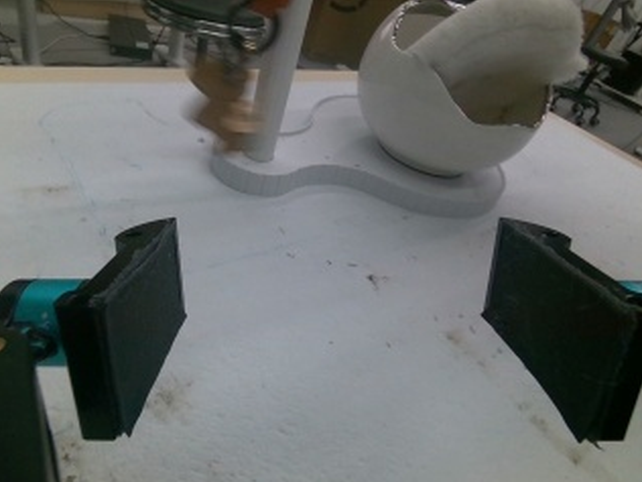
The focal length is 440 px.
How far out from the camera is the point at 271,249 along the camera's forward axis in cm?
24.2

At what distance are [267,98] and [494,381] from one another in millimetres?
195

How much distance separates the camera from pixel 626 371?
0.234 ft

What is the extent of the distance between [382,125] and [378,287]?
129 mm

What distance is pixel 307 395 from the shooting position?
179 millimetres

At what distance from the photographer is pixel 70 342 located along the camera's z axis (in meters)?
0.066

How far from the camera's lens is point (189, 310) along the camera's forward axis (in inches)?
7.65

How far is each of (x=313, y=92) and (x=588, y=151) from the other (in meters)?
0.354

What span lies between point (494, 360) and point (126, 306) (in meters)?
0.201

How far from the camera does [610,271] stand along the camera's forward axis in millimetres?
332

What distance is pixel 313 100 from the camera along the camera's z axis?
40.6 centimetres

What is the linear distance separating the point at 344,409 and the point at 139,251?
126 millimetres

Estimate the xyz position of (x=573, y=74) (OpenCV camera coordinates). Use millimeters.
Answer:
(168, -111, 301)

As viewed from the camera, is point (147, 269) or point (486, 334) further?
point (486, 334)

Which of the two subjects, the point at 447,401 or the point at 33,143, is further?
the point at 33,143

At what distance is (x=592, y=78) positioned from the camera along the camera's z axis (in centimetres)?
359.9

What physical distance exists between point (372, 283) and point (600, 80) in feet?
14.612

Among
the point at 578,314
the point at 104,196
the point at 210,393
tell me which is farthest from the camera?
the point at 104,196

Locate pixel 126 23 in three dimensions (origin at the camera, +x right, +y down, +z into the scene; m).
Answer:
(-0.980, -1.098, 2.164)

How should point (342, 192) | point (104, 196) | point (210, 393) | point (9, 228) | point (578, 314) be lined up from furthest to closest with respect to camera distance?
point (342, 192)
point (104, 196)
point (9, 228)
point (210, 393)
point (578, 314)

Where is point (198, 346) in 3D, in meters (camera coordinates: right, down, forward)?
(-0.051, 0.044, 0.181)

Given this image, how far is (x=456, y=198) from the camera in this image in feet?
1.054

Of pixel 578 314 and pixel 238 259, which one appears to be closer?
pixel 578 314
